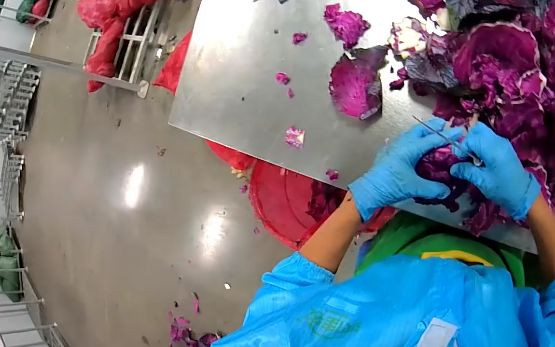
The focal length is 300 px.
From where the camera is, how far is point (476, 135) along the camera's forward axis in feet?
1.009

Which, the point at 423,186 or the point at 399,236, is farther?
the point at 399,236

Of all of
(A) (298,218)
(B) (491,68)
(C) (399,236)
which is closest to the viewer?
(B) (491,68)

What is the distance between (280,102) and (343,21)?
0.691 feet

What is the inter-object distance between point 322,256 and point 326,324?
0.147 meters

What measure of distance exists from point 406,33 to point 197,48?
20.62 inches

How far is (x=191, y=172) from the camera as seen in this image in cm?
179.9

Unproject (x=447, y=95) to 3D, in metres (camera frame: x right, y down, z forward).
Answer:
(0.291, -0.116, 0.428)

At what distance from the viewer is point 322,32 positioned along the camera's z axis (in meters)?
0.542

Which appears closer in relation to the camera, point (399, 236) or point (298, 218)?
point (399, 236)

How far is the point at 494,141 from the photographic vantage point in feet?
0.946

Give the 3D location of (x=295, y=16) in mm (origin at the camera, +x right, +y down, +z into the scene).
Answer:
(48, -333, 575)

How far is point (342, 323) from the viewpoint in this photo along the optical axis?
255 millimetres

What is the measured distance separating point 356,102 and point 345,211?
0.214m

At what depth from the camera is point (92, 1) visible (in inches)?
81.06

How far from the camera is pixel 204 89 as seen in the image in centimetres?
70.3

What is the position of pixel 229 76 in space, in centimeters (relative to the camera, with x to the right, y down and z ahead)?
(-11.1, -22.6, 66.3)

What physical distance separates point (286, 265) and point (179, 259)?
1651 mm

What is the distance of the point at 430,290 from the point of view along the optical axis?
24.6 cm

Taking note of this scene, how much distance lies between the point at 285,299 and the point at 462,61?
416 mm

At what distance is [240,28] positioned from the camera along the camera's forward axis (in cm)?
64.4

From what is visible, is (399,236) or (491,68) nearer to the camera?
(491,68)

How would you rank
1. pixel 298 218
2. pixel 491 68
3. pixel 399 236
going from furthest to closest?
pixel 298 218
pixel 399 236
pixel 491 68
